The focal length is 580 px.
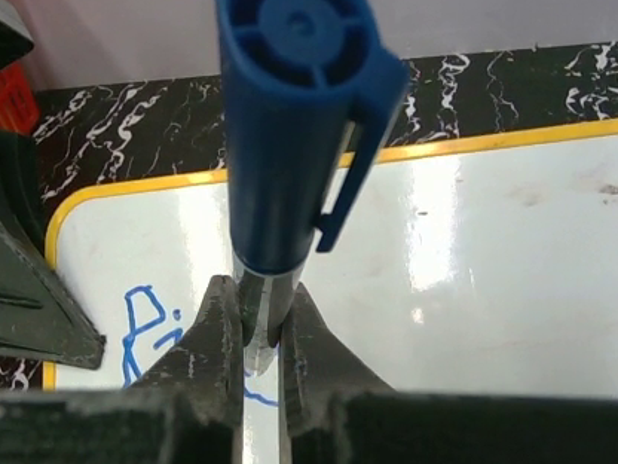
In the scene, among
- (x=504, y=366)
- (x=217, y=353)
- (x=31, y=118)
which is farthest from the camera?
(x=31, y=118)

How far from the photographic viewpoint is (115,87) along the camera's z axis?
0.711m

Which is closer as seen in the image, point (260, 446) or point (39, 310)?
point (260, 446)

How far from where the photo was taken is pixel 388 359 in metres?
0.215

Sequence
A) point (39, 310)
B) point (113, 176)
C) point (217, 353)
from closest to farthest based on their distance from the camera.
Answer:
point (217, 353), point (39, 310), point (113, 176)

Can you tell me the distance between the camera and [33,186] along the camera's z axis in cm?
28.6

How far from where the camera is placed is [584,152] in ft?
0.712

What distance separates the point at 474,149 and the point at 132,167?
436mm

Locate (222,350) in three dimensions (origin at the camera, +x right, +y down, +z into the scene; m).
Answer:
(-0.015, 0.020, 0.098)

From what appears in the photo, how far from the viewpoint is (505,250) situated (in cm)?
21.3

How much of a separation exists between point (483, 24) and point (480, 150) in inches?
15.52

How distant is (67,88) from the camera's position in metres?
0.740

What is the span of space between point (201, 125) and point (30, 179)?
338 mm

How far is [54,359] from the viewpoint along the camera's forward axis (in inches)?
9.74

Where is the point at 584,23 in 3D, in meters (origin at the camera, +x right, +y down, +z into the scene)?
(0.254, -0.193, 0.546)

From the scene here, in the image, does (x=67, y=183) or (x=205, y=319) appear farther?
(x=67, y=183)

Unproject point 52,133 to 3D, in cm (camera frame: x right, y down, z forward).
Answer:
(-30.5, -11.7, 67.0)

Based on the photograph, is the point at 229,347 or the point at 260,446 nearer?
the point at 229,347

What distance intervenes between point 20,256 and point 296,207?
219 millimetres

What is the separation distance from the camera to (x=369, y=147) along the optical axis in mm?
61

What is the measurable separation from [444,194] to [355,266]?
44 millimetres

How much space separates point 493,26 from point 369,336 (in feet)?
1.469

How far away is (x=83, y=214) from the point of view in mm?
261
